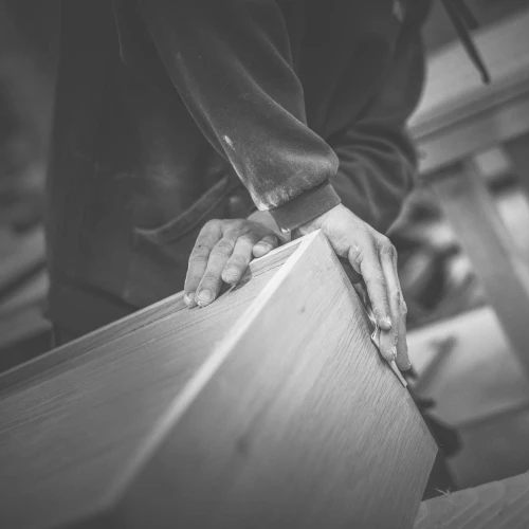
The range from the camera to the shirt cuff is 83 centimeters.
